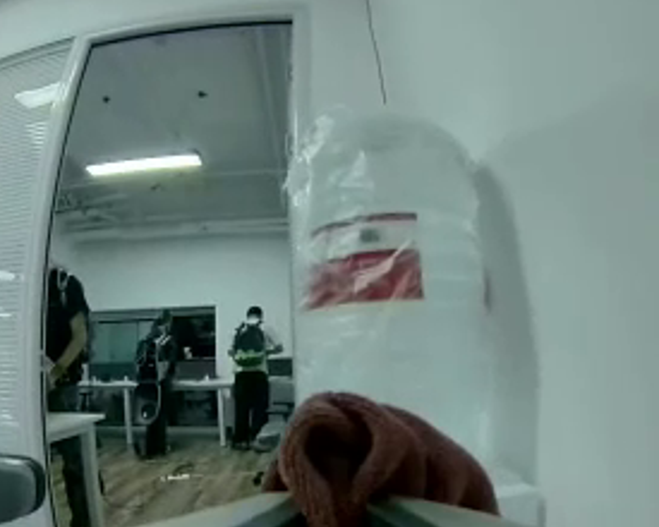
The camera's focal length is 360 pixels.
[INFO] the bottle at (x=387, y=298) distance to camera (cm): 37
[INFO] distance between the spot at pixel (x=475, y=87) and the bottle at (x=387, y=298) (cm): 37
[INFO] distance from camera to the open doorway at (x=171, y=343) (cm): 377
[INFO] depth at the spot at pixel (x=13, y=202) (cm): 114
